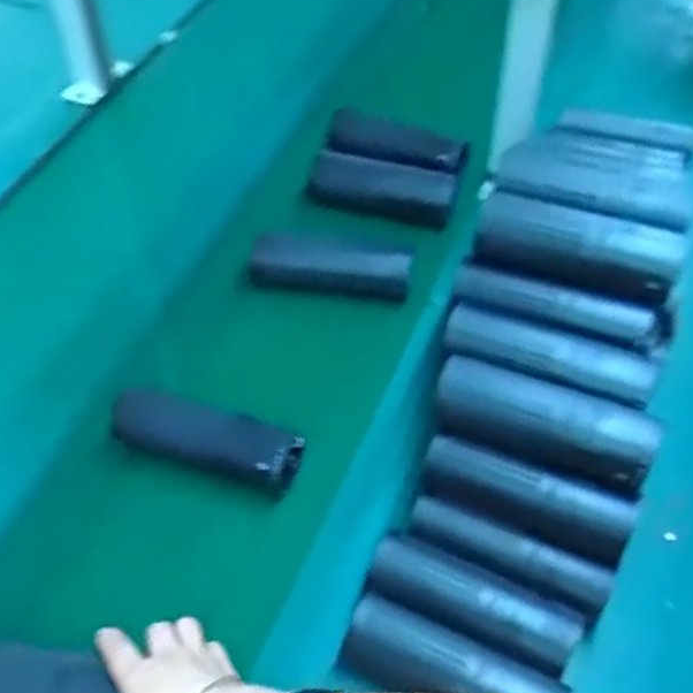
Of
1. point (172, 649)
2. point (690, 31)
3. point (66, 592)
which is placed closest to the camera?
point (172, 649)

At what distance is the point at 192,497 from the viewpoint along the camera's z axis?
2.261 ft

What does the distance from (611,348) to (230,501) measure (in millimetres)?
329

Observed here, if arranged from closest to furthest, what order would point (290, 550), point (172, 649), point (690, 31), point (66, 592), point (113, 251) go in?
1. point (172, 649)
2. point (66, 592)
3. point (290, 550)
4. point (113, 251)
5. point (690, 31)

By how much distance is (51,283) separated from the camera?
0.996 m

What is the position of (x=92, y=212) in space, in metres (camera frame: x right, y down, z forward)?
(-0.296, -0.155, 1.039)

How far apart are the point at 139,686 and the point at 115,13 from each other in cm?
102.2

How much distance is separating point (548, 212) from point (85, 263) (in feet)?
1.815

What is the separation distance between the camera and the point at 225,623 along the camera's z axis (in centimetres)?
64.8

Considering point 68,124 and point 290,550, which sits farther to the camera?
point 68,124

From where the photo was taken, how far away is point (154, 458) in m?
0.707

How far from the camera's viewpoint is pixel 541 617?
1.983 feet

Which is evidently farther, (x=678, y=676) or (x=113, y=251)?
(x=113, y=251)

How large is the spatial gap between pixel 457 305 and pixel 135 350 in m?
0.344

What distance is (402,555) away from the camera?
2.120 feet

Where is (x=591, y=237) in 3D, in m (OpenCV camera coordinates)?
(0.197, -0.087, 0.692)

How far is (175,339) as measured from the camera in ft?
2.822

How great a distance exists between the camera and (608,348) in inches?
26.07

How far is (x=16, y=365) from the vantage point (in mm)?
963

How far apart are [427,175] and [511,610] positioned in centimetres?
50.0

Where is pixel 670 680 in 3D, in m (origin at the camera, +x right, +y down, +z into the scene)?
(0.246, 0.253, 0.619)

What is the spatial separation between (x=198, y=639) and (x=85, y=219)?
60.4 centimetres

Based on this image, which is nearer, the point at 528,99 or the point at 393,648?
the point at 393,648
